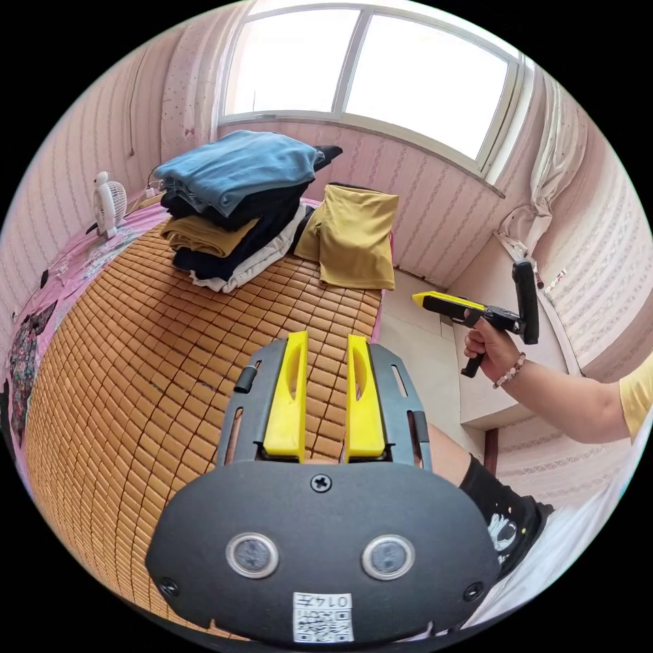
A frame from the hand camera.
Q1. I want to know how far point (257, 434) is from point (398, 420). Use centimeters.
A1. Around 5.4 cm

Q2. Depth to point (379, 428), please. Use centimeters.
A2. Around 6.7 cm

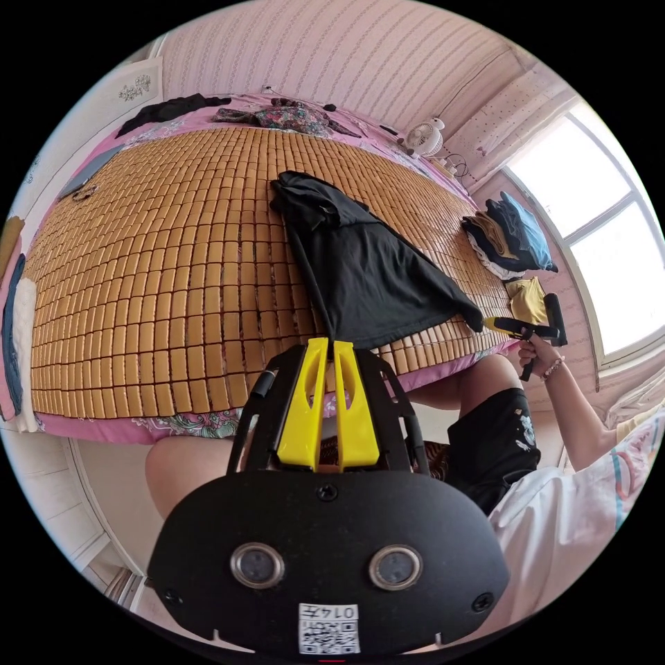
Q3. I want to know how far point (499, 305) is from point (189, 276). Use centimeters.
A3. Around 80.6 cm

Q4. Depth to point (189, 276), please. Use centimeters.
A4. Around 20.9 cm

